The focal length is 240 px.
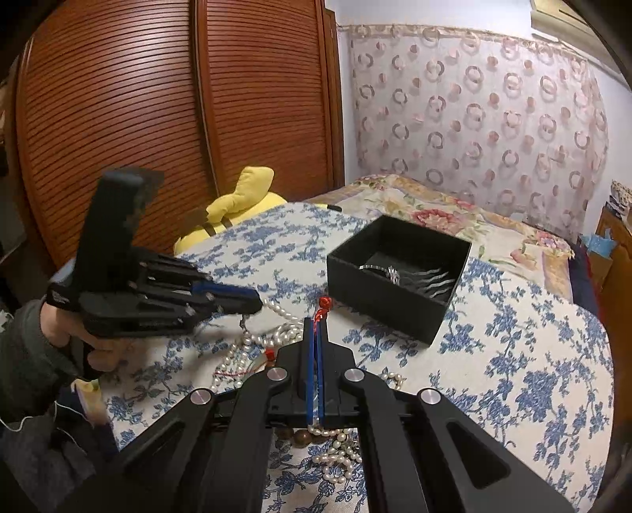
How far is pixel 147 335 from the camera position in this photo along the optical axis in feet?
0.395

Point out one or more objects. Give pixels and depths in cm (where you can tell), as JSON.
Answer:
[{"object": "yellow plush toy", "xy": [237, 209], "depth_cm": 67.5}, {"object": "red string bracelet", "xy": [322, 306]}, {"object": "open black box", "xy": [399, 300], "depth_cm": 20.9}]

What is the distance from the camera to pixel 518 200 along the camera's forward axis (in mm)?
1383

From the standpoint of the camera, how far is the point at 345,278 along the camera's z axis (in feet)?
0.799

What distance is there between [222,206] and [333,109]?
984 millimetres

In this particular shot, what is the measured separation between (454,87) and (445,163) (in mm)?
679

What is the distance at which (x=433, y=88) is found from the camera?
1383 mm

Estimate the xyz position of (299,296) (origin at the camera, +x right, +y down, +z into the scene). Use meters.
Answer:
(-0.018, 0.035, 0.284)

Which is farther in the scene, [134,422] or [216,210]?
[216,210]

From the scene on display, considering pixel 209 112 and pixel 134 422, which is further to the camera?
pixel 209 112

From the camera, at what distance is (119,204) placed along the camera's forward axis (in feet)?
0.331

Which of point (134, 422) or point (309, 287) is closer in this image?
point (134, 422)

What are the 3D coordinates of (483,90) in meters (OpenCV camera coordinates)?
(1.273, -1.328, 1.123)

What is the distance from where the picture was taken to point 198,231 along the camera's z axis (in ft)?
2.000

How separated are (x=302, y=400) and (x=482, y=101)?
6.994 feet

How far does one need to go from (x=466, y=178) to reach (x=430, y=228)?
1.865 m

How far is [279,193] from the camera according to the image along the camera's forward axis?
1121mm

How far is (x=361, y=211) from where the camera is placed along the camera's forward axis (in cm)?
105.3
